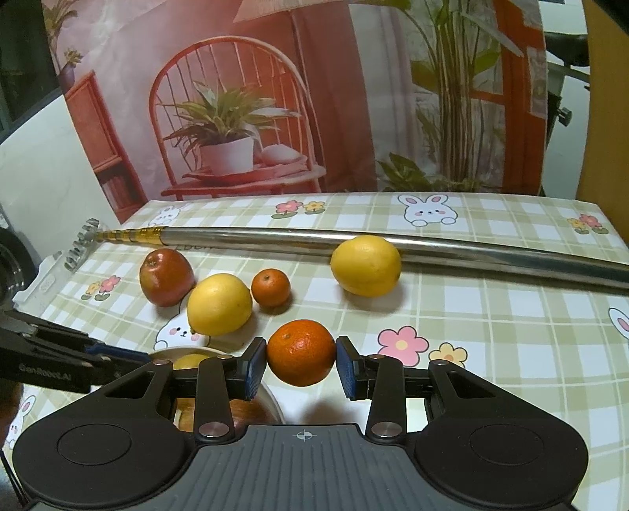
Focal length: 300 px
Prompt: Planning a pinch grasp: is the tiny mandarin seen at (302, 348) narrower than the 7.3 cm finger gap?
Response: yes

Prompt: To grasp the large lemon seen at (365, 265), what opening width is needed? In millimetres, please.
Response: 62 mm wide.

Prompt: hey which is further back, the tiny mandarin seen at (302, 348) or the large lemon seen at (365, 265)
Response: That would be the large lemon.

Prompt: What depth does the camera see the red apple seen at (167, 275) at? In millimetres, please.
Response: Its depth is about 292 mm.

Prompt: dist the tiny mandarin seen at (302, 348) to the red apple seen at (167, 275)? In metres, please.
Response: approx 0.221 m

